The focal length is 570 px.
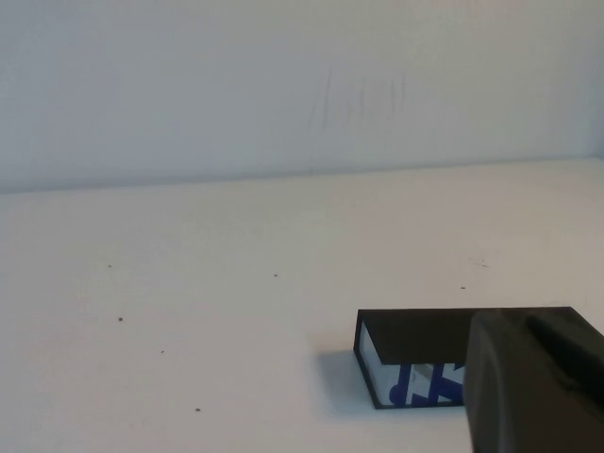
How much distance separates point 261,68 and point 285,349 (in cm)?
38.1

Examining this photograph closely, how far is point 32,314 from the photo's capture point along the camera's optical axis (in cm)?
46.2

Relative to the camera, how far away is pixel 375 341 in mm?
386

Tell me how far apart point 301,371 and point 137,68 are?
0.415 metres

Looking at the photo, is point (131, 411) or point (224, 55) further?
point (224, 55)

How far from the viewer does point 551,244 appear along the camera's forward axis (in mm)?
586

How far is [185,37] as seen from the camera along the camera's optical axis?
64.0 cm

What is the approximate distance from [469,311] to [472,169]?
1.403 ft

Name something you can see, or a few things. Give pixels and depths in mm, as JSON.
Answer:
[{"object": "case", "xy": [415, 341], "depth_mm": 386}]

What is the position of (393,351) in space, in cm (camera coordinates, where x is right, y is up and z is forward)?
(6.2, -7.8, 37.6)

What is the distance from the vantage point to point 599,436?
0.070 metres

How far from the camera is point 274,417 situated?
1.184ft

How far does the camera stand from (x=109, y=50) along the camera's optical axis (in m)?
0.628

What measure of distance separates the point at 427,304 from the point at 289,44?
36.0 cm

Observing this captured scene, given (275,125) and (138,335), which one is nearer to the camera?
(138,335)

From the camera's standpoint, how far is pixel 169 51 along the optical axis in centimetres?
64.3

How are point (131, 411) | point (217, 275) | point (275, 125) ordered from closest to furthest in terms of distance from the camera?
point (131, 411) < point (217, 275) < point (275, 125)

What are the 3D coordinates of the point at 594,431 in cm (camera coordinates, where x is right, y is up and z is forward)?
(3.7, -2.5, 7.1)
